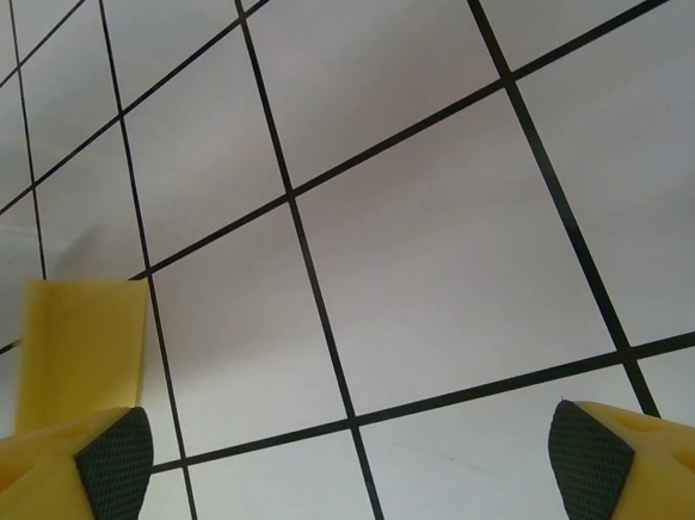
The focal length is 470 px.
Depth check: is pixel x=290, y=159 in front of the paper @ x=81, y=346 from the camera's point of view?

yep

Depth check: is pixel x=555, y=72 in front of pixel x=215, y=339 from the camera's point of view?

yep

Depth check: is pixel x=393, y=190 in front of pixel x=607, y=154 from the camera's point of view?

nope

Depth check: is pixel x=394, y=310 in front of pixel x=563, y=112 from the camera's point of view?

nope

